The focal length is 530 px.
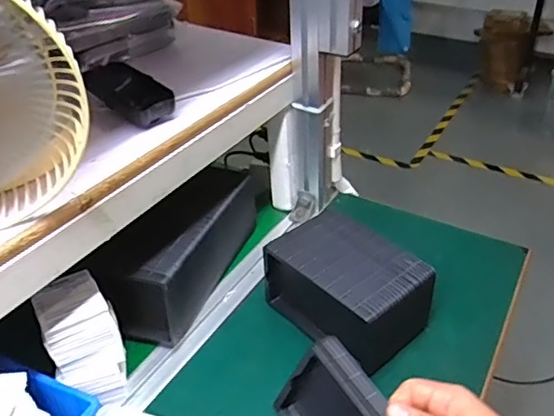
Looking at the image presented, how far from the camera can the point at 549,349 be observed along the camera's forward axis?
67.74 inches

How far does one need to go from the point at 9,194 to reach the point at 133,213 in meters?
0.104

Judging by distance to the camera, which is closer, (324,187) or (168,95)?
(168,95)

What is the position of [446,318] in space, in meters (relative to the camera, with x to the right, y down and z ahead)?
(0.206, 0.134, 0.631)

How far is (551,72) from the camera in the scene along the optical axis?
7.298 feet

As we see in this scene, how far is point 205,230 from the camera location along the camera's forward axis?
0.625 m

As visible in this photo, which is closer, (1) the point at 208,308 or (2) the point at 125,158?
(2) the point at 125,158

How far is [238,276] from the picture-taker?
710 mm

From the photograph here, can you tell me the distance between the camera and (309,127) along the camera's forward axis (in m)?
0.720

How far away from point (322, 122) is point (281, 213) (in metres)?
0.156

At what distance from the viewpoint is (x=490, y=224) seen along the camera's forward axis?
2.028 metres

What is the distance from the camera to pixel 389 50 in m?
2.590

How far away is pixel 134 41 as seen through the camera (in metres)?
0.680

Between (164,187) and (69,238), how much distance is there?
115mm

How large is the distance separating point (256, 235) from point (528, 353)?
53.77 inches

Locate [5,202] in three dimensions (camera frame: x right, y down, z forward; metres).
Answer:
(-0.214, -0.004, 0.439)

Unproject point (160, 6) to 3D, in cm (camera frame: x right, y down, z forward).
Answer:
(-14.5, -25.0, 67.6)

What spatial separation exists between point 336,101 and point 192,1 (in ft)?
6.297

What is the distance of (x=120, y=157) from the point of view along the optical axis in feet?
1.625

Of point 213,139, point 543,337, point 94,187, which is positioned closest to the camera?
point 94,187

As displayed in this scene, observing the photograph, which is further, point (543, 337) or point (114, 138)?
point (543, 337)

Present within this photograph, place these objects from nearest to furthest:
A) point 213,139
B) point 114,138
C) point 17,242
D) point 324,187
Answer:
point 17,242 < point 114,138 < point 213,139 < point 324,187

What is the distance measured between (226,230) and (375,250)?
0.205m
